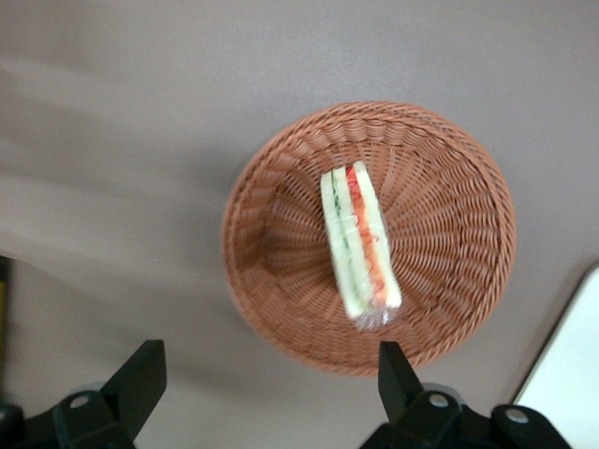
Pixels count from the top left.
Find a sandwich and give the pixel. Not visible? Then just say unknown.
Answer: (360, 249)
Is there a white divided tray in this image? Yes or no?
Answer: No
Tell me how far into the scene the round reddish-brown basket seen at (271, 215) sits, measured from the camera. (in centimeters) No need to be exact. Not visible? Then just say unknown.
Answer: 40
